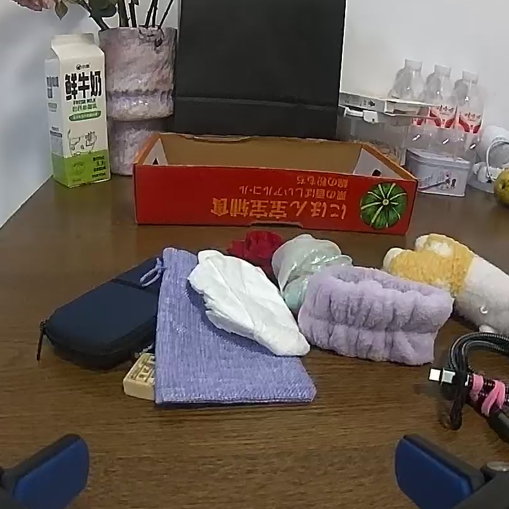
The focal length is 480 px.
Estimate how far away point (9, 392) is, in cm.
28.3
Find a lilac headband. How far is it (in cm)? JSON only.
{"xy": [375, 313], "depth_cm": 30.4}
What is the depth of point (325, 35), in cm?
63.2
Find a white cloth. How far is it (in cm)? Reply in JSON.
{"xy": [246, 304], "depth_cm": 33.3}
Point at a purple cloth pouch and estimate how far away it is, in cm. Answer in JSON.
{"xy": [220, 355], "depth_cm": 31.8}
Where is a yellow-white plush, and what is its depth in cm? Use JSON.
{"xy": [459, 278], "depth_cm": 36.9}
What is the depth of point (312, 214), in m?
0.54
